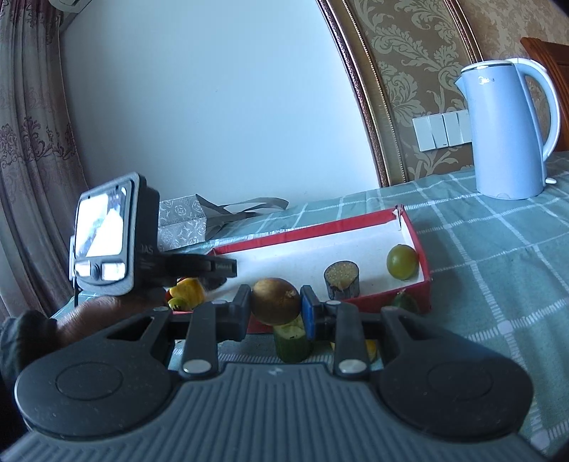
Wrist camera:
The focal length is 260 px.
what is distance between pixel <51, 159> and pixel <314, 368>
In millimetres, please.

1307 mm

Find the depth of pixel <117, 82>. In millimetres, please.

882 mm

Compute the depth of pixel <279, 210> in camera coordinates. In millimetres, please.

704 mm

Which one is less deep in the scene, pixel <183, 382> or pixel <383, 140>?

Pixel <183, 382>

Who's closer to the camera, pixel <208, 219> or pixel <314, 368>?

Pixel <314, 368>

